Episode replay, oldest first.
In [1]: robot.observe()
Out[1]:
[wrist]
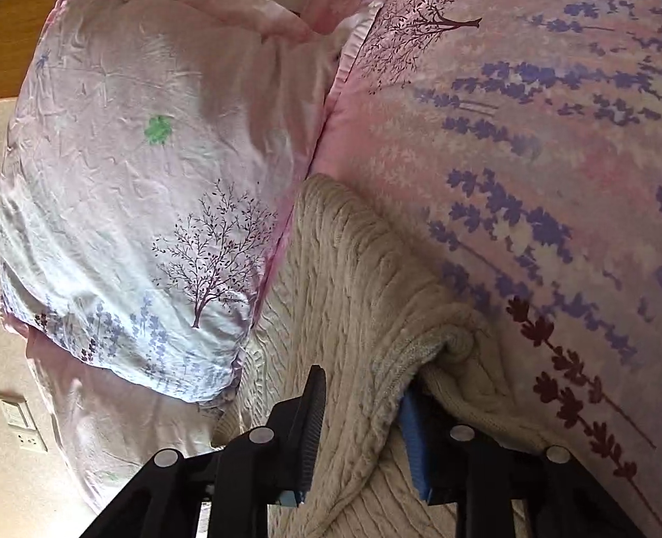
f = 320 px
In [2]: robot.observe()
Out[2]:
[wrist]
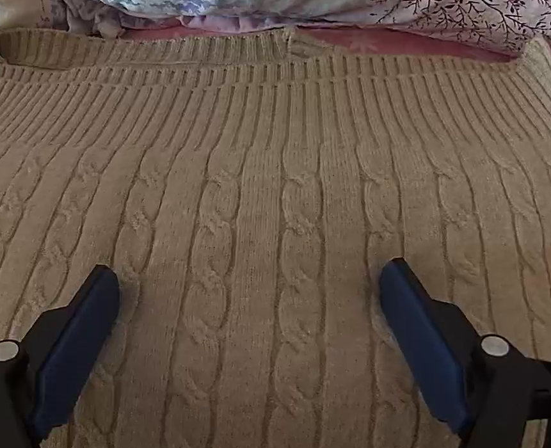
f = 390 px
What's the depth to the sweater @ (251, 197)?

13.5 centimetres

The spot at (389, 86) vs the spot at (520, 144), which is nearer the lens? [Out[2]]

the spot at (520, 144)

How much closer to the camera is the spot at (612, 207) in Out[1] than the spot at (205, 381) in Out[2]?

4.1 centimetres

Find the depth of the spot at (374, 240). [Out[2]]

12.4 centimetres

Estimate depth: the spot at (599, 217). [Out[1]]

6.7 centimetres

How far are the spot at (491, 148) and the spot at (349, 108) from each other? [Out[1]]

13.7 centimetres

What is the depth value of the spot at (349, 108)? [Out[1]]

21.3 centimetres

